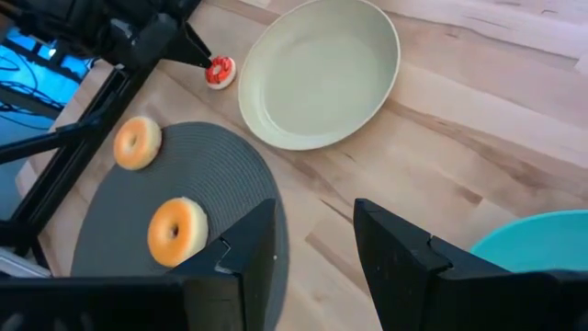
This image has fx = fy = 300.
which direction should the robot hand go, and how much, to face the tan donut at (178, 226) straight on
Answer:
left by 14.7 centimeters, down by 14.1 centimeters
What's the forward offset of the tan donut at (178, 226) from the fingertips along the tool axis?
Answer:
approximately 21.1 centimeters
